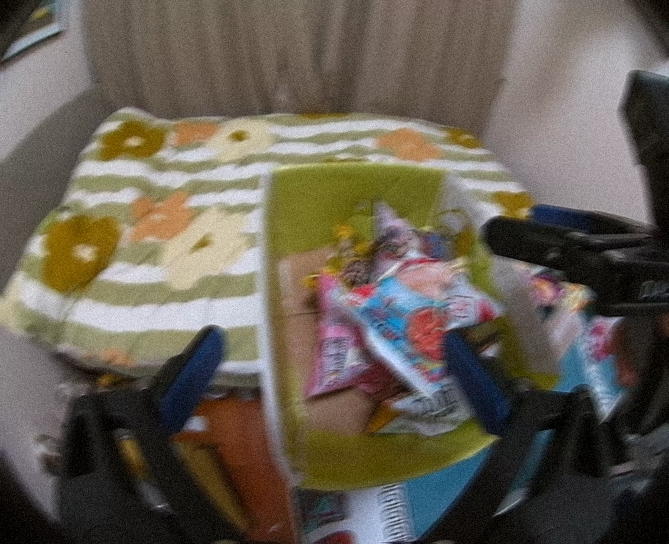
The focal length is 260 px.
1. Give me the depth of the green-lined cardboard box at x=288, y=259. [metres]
0.360
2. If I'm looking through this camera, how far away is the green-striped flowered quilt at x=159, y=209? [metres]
0.652
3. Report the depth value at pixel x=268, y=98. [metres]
1.050
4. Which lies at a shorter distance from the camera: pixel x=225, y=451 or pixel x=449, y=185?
pixel x=449, y=185
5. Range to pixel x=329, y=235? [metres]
0.365
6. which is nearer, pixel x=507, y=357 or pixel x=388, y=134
pixel x=507, y=357
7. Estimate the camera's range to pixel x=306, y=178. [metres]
0.300
